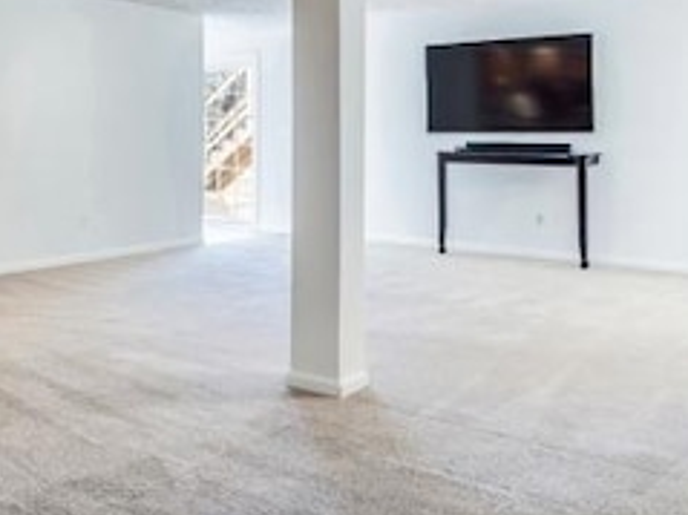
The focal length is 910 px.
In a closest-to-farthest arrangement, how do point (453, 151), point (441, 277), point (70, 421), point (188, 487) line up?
1. point (188, 487)
2. point (70, 421)
3. point (441, 277)
4. point (453, 151)

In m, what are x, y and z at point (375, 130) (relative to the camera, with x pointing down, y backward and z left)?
(-1.44, -10.45, -0.31)

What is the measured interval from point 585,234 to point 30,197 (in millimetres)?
5148

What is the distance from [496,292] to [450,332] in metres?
1.64

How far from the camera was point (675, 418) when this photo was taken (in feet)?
14.8

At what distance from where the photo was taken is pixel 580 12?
9237 millimetres

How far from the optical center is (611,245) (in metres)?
9.35

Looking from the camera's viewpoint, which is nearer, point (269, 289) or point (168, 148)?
point (269, 289)

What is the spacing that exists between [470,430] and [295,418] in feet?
2.38

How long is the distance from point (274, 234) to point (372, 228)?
46.5 inches

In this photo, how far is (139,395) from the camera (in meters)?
4.29

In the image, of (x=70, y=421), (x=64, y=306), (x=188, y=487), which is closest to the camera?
(x=188, y=487)

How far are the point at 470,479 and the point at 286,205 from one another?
812 cm

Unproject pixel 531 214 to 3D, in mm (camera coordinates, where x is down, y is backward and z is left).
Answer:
(-471, -9680, -1763)

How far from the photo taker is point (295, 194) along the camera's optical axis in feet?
15.0

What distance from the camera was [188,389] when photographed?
445cm

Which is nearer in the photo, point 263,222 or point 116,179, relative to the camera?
point 116,179

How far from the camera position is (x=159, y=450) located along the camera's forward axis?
360 centimetres

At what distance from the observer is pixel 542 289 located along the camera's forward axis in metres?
7.83

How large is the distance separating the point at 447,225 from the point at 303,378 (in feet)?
18.8

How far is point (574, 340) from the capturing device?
19.6 feet

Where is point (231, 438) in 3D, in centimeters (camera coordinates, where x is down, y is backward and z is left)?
(73, -380, 47)

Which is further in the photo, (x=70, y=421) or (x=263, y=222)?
(x=263, y=222)
